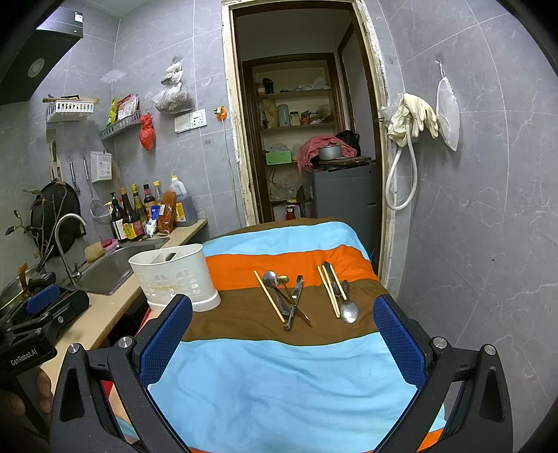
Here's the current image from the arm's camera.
the small brass-coloured spoon at (283,278) distance from viewpoint ... 480 millimeters
camera range to the pale wooden chopstick at (269,296) ... 421 millimeters
measured depth of the spot at pixel (218,258) ... 592 millimeters
camera range to the spot at pixel (316,312) ... 367 millimeters
nearer item, the spot at pixel (449,211) vs the striped cloth-covered counter at (279,376) ... the striped cloth-covered counter at (279,376)
the spot at pixel (196,374) vs the spot at pixel (311,167) nearer ... the spot at pixel (196,374)
